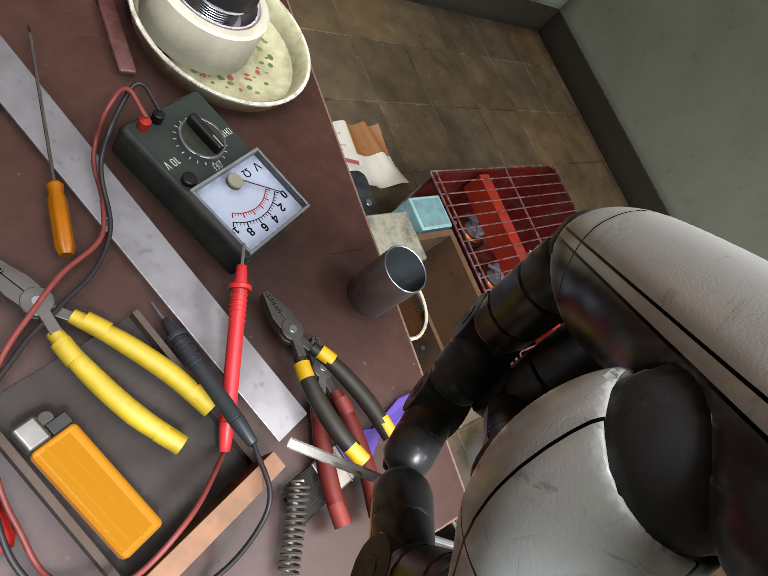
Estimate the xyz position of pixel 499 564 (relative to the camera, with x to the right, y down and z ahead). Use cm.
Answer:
(2.2, 5.3, 11.0)

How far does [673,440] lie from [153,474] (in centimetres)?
27.4

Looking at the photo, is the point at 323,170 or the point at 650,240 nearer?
the point at 650,240

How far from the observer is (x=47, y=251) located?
0.313 metres

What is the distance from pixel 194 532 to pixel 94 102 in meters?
0.267

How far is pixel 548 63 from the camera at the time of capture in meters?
2.028

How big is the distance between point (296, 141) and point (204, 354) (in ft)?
0.641

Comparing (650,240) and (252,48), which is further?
(252,48)

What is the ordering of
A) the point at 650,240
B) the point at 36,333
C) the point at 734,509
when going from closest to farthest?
the point at 734,509, the point at 650,240, the point at 36,333

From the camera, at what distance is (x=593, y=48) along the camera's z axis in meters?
1.955

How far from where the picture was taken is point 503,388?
210 millimetres

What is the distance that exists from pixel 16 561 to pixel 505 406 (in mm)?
215

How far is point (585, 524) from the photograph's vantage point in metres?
0.097

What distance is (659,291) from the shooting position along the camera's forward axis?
0.111 meters

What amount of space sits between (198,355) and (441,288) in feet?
2.465

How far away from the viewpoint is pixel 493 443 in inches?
4.69

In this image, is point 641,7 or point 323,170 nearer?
point 323,170

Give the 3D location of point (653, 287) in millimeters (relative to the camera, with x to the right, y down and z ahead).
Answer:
(53, 0, 113)

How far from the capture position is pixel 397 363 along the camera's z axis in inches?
16.73

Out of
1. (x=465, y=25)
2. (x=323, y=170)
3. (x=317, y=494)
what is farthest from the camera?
(x=465, y=25)

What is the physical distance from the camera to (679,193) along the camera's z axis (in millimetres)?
1836

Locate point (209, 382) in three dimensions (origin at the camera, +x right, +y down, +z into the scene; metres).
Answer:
(-0.095, 0.051, 0.313)

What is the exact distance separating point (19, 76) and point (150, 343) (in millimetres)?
176
